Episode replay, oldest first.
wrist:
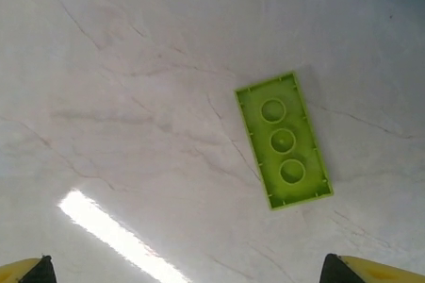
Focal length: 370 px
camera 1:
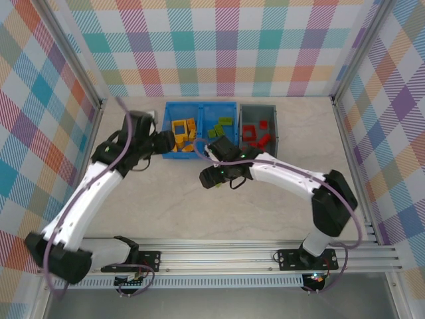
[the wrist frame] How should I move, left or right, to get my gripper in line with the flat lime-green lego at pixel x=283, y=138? right
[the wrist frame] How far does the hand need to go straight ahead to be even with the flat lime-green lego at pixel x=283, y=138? about 4 inches
